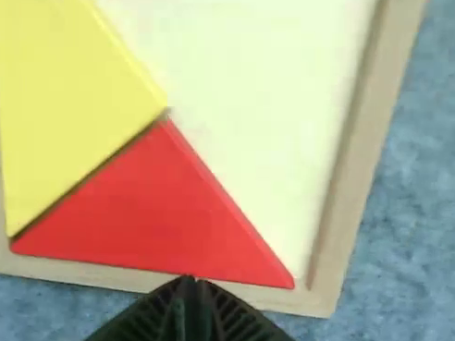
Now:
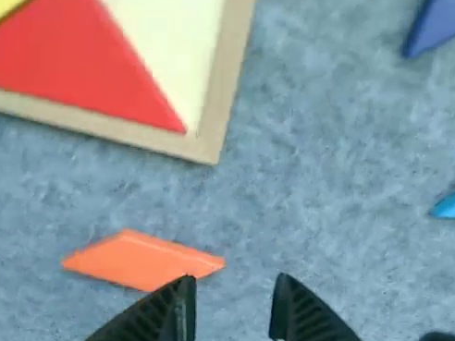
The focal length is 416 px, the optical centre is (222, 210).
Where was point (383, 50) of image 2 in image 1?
out of view
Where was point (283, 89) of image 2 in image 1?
[409, 219]
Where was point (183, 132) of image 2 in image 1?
[291, 286]
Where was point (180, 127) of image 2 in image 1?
[289, 282]
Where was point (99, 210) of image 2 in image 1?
out of view
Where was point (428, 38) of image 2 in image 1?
out of view
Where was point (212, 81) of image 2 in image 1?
[323, 228]
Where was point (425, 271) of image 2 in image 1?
out of view
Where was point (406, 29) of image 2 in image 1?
out of view
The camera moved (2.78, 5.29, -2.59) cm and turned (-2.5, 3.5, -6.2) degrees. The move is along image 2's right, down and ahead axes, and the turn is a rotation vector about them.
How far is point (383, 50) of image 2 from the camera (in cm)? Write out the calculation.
In image 1: out of view, so can't triangulate
Depth ≈ 16.3 cm
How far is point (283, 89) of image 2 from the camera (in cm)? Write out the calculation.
In image 1: (409, 219)
Lens distortion: small
Without the rotation = (409, 219) rotated by (2.5, -3.5, 6.2) degrees = (378, 219)
Disparity in y = 219 − 89 = 130 px
Pixels from centre = 219 − 210 = 9 px
Depth = (focal length × move down − pixels from centre × move ahead) ÷ disparity = (416 × 5.29 − 9 × (-2.59)) ÷ 130 = (2200.64 − (-23.31)) ÷ 130 = 2223.95 ÷ 130 = 17.1 cm
